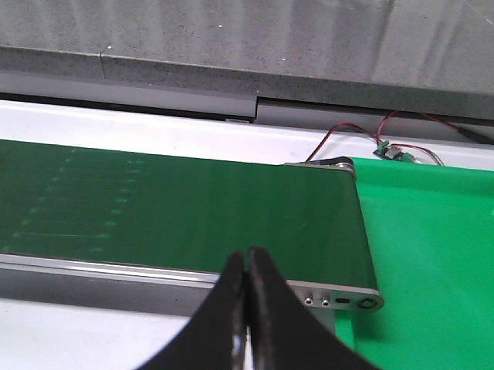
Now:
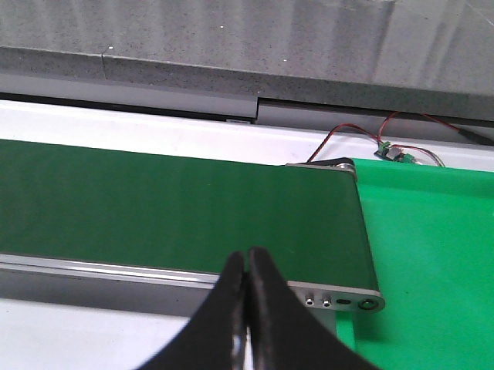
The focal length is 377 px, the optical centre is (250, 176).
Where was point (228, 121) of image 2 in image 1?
[227, 120]
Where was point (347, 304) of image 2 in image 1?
[346, 303]
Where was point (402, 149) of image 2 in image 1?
[401, 148]
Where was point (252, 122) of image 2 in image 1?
[251, 122]
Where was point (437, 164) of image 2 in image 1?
[436, 163]
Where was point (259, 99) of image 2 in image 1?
[258, 98]
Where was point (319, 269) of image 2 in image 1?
[319, 268]
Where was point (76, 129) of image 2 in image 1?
[75, 128]
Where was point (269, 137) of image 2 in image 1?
[269, 136]
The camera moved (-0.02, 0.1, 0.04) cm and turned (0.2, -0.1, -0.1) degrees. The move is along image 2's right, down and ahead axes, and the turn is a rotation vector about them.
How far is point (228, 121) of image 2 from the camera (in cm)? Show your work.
In image 1: (227, 120)
Lens distortion: small
With the camera's turn undone = (227, 120) rotated by (-0.2, 0.1, 0.1) degrees = (228, 121)
Disparity in x = 228 − 228 = 0 px, too small to triangulate
Depth by eye ≈ 58.3 cm
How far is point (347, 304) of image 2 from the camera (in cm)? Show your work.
In image 1: (346, 303)
Lens distortion: small
With the camera's turn undone = (346, 303) rotated by (-0.2, 0.1, 0.1) degrees = (347, 305)
Disparity in y = 305 − 304 = 1 px, too small to triangulate
Depth by eye ≈ 30.5 cm
